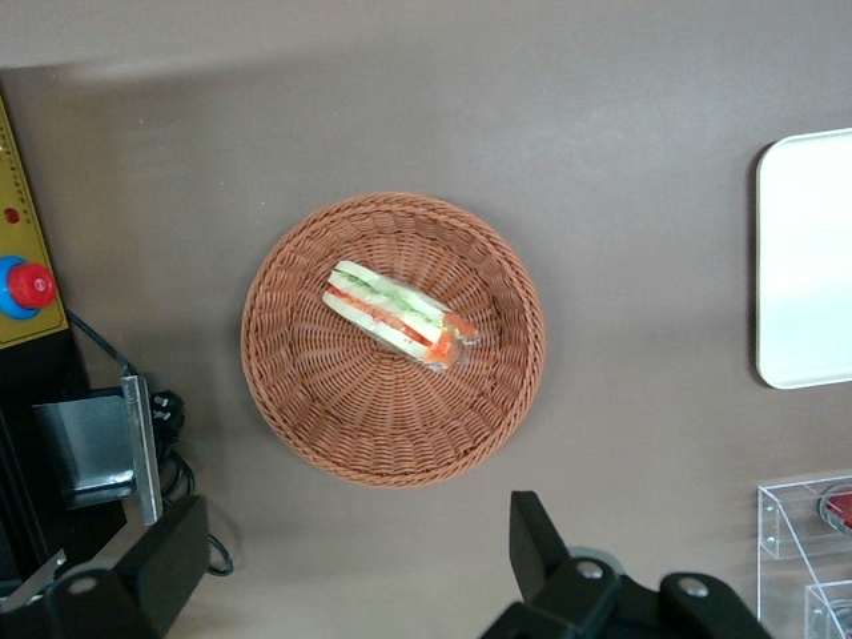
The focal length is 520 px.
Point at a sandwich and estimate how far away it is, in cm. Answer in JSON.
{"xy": [397, 312], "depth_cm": 44.0}
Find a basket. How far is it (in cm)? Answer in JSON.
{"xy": [305, 398], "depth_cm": 54.5}
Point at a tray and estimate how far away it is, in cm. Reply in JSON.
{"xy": [806, 260], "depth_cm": 54.3}
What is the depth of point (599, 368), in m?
0.568
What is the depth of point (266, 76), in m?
0.496
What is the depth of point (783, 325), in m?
0.557
